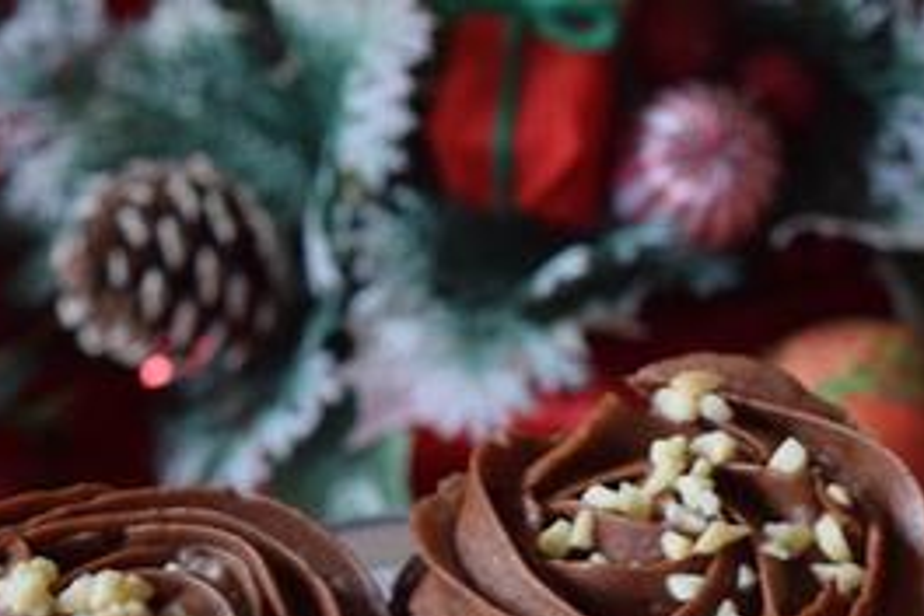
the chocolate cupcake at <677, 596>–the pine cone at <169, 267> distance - 16.6 cm
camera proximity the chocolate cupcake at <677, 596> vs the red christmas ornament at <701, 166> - The chocolate cupcake
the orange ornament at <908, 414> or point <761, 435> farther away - The orange ornament at <908, 414>
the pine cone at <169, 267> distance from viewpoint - 57.5 cm
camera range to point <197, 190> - 58.1 cm
